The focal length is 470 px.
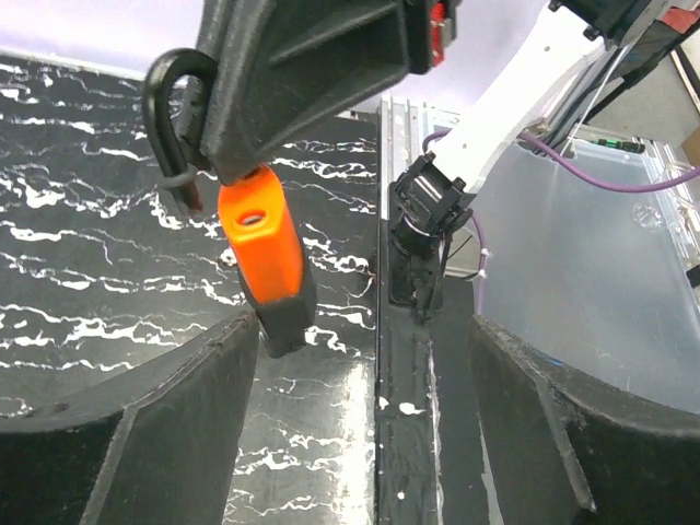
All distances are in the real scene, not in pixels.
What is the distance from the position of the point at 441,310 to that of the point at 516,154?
1.158 ft

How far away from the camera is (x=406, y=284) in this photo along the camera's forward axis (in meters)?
0.602

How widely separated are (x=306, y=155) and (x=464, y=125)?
27.1cm

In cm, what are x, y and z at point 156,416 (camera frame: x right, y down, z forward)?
(-3.3, 2.6, 8.2)

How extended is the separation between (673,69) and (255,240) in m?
3.445

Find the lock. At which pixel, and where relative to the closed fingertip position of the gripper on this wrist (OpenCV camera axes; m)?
(263,246), offset (-0.027, -0.024, -0.016)

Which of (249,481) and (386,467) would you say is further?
(386,467)

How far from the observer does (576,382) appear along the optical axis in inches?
3.49

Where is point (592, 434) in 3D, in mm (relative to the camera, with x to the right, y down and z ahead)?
(36, 25, 68)

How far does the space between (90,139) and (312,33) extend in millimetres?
601

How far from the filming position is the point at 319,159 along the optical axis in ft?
2.300

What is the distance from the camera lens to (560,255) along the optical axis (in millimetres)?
697

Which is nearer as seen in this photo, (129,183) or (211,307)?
(211,307)

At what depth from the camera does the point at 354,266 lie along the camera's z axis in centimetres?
61.4

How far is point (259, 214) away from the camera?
0.136 metres

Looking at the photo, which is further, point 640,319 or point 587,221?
point 587,221

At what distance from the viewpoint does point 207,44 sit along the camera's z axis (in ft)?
0.441

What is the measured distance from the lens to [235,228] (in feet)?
0.436
